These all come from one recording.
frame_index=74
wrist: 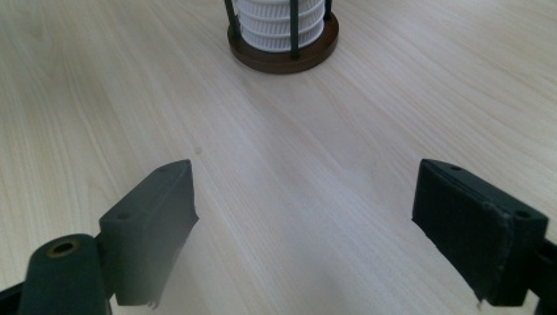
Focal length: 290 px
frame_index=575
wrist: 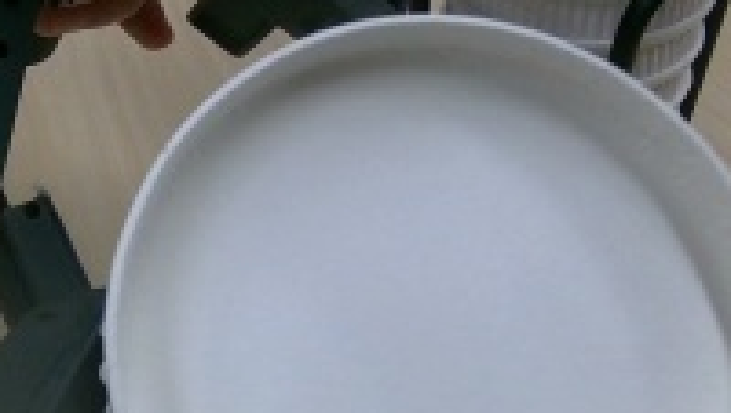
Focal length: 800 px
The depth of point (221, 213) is 8 cm.
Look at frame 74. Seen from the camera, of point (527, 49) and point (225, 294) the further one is point (527, 49).
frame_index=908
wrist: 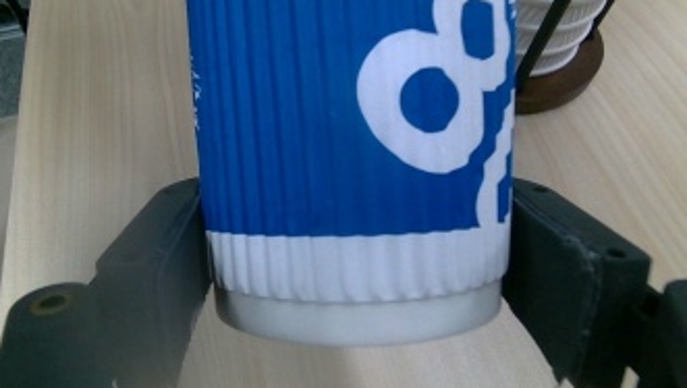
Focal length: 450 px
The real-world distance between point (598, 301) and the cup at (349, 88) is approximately 5 cm.
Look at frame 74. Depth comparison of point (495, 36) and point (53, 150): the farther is point (495, 36).
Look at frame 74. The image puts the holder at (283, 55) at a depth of 25 cm.
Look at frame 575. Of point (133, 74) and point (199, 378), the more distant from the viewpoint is point (133, 74).
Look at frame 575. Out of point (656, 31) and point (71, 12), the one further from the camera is point (656, 31).
